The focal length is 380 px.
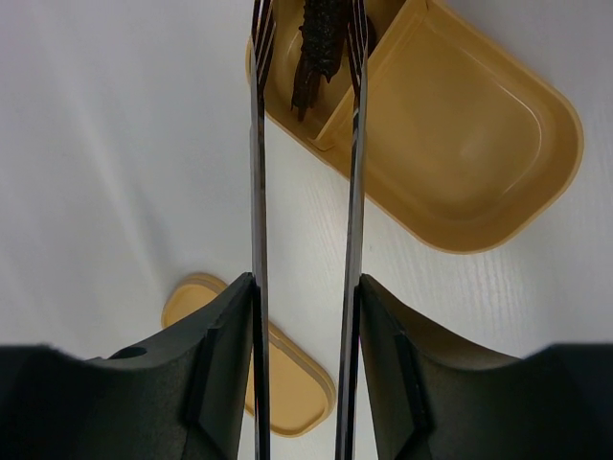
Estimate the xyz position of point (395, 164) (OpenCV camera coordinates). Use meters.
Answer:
(0.057, -0.047, 0.253)

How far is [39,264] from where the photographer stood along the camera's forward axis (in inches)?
16.61

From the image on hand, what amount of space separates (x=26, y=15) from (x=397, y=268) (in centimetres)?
37.3

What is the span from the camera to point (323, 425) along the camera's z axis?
359 mm

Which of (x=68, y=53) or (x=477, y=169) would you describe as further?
(x=68, y=53)

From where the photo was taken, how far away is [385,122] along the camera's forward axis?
246 mm

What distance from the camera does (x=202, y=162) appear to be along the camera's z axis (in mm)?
306

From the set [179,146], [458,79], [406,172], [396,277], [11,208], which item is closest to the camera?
[458,79]

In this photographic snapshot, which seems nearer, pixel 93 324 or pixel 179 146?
pixel 179 146

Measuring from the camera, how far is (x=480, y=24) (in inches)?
8.41

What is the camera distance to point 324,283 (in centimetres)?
30.6

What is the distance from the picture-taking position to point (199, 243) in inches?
13.18

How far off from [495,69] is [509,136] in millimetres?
40

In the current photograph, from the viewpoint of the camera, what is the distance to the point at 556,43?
0.205 metres

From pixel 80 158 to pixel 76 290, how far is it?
0.158 m

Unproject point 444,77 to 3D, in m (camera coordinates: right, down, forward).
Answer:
(0.082, -0.095, 0.226)

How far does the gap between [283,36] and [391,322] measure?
20.8cm

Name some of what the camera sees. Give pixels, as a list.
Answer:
- lid (192,302)
